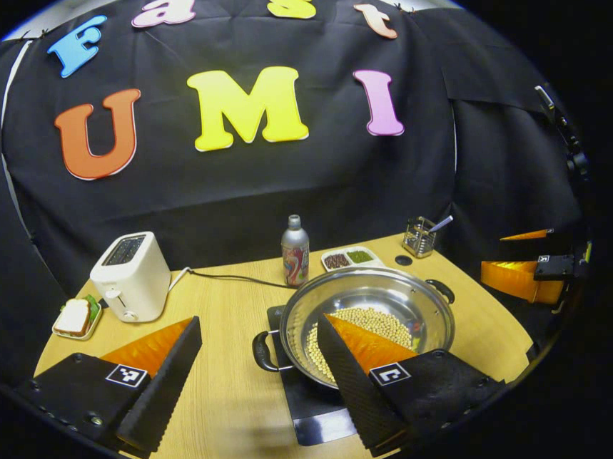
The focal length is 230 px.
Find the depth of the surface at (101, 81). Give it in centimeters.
approx. 28.6cm
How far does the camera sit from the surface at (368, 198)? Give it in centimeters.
approx. 77.4cm
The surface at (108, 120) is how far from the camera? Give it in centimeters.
approx. 35.8cm
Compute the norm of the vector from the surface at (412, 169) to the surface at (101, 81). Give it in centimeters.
approx. 107.3cm
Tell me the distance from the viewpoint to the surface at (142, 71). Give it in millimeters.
approx. 337mm
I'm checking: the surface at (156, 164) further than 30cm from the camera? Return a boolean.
true
